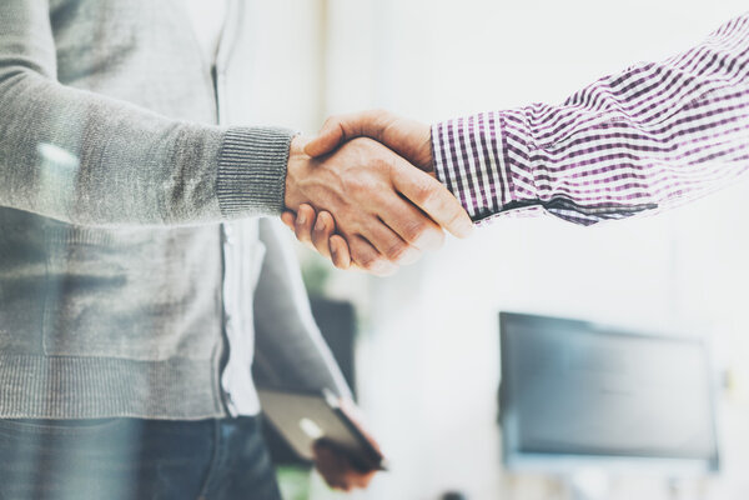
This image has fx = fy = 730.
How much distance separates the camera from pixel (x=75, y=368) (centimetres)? 71.1cm.
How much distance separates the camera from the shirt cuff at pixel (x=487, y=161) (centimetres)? 72.6cm.
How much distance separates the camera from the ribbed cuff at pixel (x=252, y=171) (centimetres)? 69.2cm.
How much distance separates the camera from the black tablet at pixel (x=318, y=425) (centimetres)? 95.7cm.
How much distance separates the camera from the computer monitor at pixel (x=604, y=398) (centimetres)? 136.8cm.
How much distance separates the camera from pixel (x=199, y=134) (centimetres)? 68.8cm.
